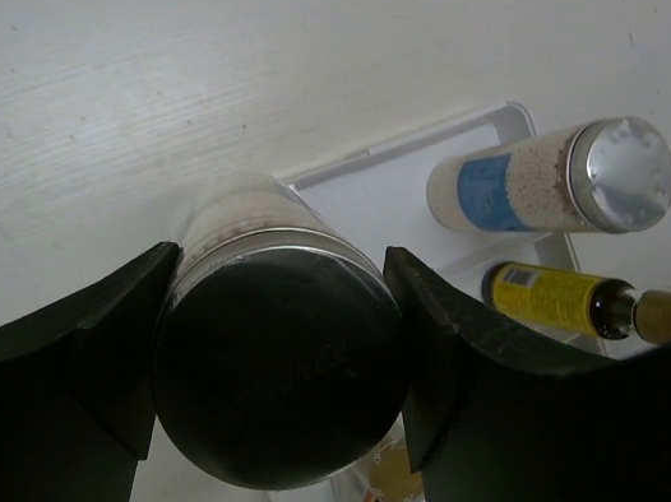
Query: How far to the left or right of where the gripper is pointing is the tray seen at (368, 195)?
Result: 5.4 cm right
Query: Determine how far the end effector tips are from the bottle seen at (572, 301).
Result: 23.8 cm
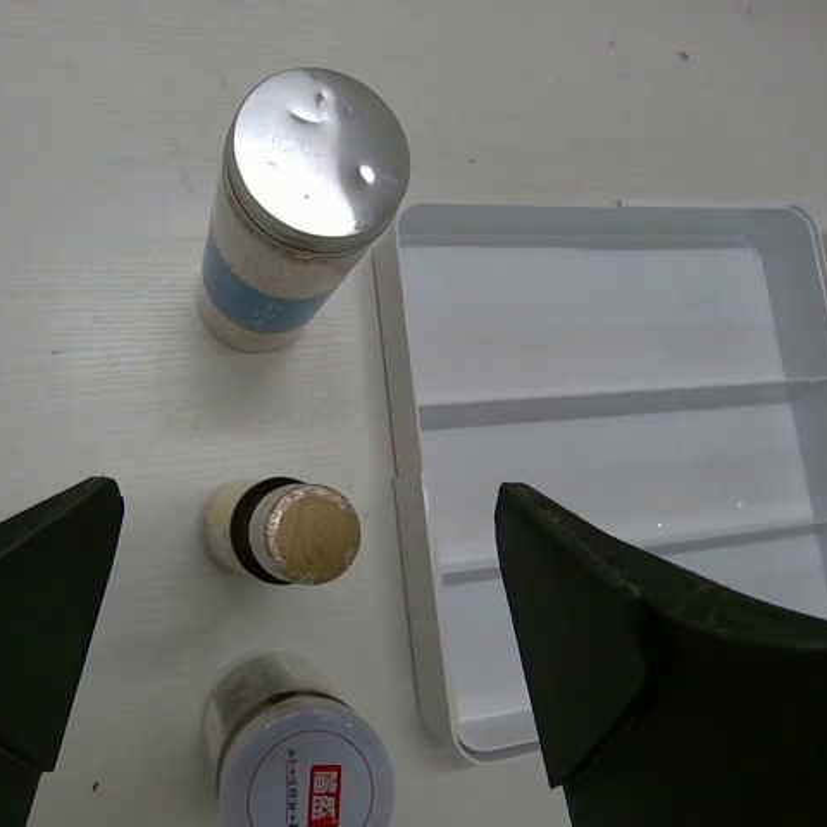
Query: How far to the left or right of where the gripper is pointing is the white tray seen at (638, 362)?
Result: 18.7 cm right
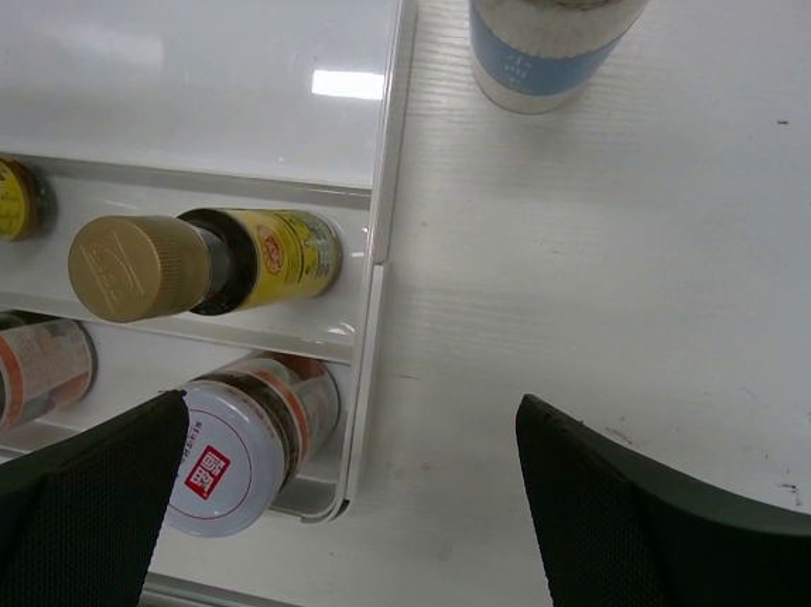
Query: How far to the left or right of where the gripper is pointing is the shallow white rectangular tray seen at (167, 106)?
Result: 10.3 cm left
